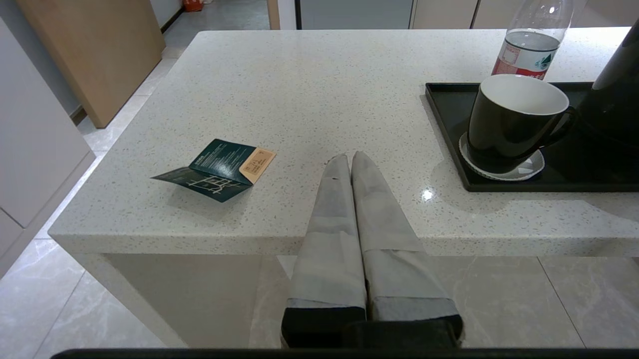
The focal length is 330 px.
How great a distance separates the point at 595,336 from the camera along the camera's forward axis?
1.061 meters

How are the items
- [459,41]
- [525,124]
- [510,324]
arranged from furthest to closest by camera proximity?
1. [510,324]
2. [459,41]
3. [525,124]

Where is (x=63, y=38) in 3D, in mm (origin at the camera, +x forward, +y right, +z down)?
(1668, -1328, -758)

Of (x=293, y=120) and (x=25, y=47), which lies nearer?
(x=293, y=120)

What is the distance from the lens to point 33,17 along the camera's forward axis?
152.2 centimetres

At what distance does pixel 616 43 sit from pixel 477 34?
0.280 metres

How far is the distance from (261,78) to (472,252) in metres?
0.465

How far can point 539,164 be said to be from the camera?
405mm

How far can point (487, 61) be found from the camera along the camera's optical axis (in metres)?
0.649

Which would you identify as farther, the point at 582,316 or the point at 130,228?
the point at 582,316

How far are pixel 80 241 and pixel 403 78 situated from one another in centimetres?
55.6

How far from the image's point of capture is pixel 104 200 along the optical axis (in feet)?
1.319

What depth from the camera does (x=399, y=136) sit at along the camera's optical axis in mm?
479

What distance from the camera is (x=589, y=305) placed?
1123 millimetres

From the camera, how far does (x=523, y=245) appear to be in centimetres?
35.5

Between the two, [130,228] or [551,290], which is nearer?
[130,228]

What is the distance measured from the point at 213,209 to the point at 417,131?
0.308m

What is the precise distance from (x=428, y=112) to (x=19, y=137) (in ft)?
5.452

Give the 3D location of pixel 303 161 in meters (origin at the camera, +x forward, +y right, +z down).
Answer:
(0.440, -0.023, -0.032)

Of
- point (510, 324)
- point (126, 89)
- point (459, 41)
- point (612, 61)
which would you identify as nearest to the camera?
point (612, 61)

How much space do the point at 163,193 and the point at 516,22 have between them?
498mm

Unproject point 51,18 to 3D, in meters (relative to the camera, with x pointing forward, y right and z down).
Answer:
(1.597, -1.328, -0.823)

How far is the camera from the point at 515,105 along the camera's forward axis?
1.260 ft
